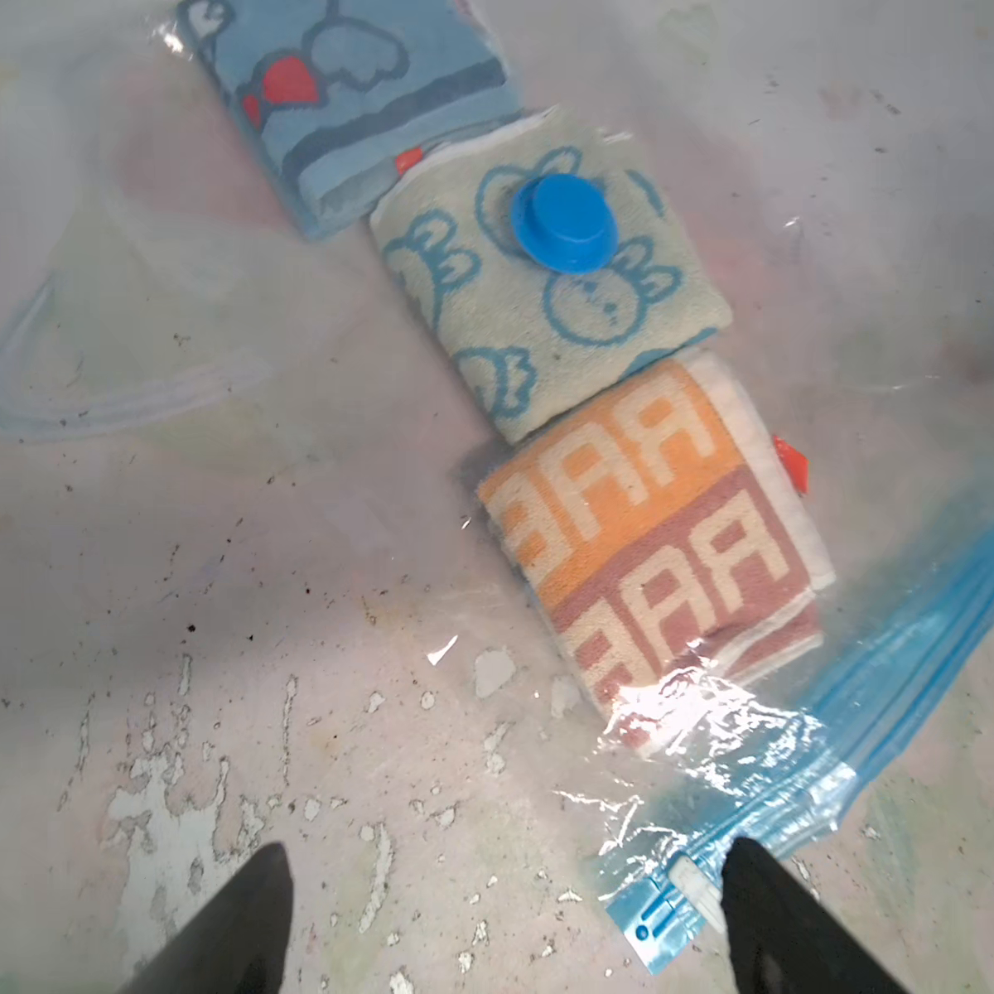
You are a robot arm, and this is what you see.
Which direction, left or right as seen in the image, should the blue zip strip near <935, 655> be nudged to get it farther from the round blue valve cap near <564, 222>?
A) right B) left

A

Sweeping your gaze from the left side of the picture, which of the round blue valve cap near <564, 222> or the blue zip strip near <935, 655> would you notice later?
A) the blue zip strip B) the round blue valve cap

A

